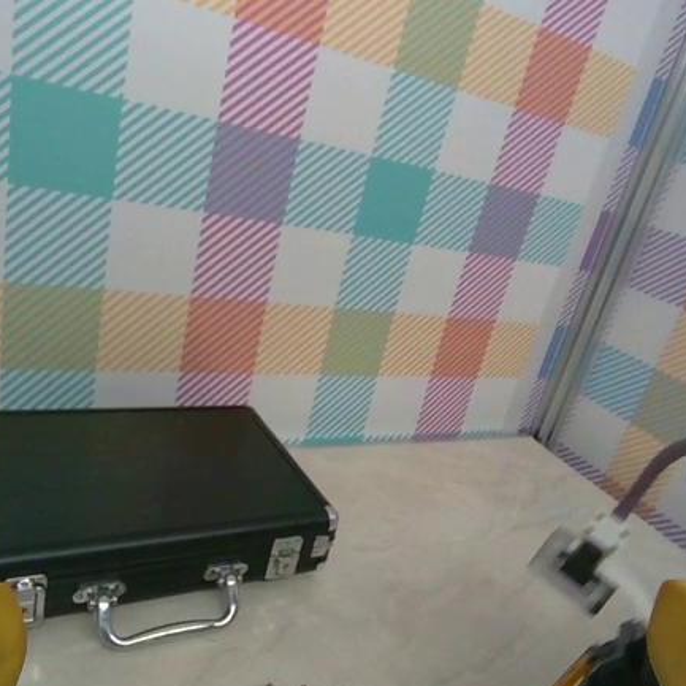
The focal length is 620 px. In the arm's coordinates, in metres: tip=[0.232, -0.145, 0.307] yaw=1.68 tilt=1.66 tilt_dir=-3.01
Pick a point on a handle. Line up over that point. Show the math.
Handle: at (97, 594)
Going straight down, the gripper lands: below the picture
Error right in the picture ~ -0.103 m
Error up in the picture ~ 0.277 m
Picture right, in the arm's axes = (cos(yaw), sin(yaw)) = (cos(1.68), sin(1.68)) = (-0.109, 0.994)
Picture up, in the arm's axes = (-sin(yaw), cos(yaw)) = (-0.994, -0.109)
Move = error right * picture right + error up * picture up = -0.103 * (-0.109, 0.994) + 0.277 * (-0.994, -0.109) = (-0.264, -0.133) m
Target = tip + move = (0.232, -0.145) + (-0.264, -0.133) = (-0.032, -0.278) m
Distance to move = sqrt((-0.264)**2 + (-0.133)**2) = 0.296 m
Already lined up (within 0.02 m)? 0.296 >= 0.02, so no
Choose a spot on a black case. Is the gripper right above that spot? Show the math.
Black case: at (137, 498)
Going straight down, the gripper lands: below the picture
Error right in the picture ~ -0.100 m
Error up in the picture ~ 0.344 m
Picture right, in the arm's axes = (cos(yaw), sin(yaw)) = (cos(1.68), sin(1.68)) = (-0.109, 0.994)
Picture up, in the arm's axes = (-sin(yaw), cos(yaw)) = (-0.994, -0.109)
Move = error right * picture right + error up * picture up = -0.100 * (-0.109, 0.994) + 0.344 * (-0.994, -0.109) = (-0.331, -0.137) m
Target = tip + move = (0.232, -0.145) + (-0.331, -0.137) = (-0.099, -0.282) m
Distance to move = sqrt((-0.331)**2 + (-0.137)**2) = 0.358 m
Lined up (within 0.02 m)? 0.358 >= 0.02, so no
